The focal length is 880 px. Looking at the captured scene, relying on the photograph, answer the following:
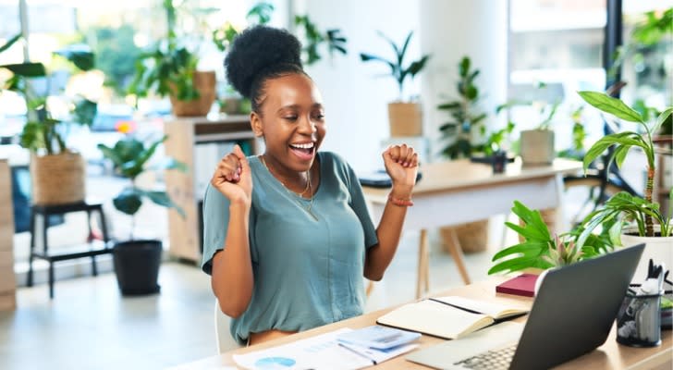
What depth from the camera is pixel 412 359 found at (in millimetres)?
1721

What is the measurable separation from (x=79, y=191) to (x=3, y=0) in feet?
4.47

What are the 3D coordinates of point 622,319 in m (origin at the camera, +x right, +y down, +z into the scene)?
(0.58, 0.27, 1.79)

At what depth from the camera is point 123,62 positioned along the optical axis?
6145mm

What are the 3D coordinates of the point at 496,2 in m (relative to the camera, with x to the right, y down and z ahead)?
(1.18, -1.34, 6.46)

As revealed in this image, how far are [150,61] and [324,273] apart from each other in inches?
173

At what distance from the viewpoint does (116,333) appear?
4609mm

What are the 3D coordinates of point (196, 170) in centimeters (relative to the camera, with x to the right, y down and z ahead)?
(-98, -10, 615)

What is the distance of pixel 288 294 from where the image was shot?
2.17 meters

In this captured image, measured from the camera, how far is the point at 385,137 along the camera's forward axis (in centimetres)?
745

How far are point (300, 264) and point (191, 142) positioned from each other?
4.01 meters

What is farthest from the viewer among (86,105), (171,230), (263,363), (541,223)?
(171,230)

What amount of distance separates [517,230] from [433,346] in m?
0.37

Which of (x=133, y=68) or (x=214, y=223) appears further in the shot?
(x=133, y=68)

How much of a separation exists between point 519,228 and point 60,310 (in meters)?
3.77

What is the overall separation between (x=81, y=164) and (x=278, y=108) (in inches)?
142

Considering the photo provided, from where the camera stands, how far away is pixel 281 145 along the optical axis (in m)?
2.20

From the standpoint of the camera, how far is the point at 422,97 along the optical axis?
6.79 meters

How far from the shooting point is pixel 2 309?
5.19 meters

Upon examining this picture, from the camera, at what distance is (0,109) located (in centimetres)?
566

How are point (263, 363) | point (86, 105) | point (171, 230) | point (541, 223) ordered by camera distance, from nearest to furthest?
point (263, 363) < point (541, 223) < point (86, 105) < point (171, 230)

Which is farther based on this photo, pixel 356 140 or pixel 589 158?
pixel 356 140

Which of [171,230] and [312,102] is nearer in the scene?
[312,102]
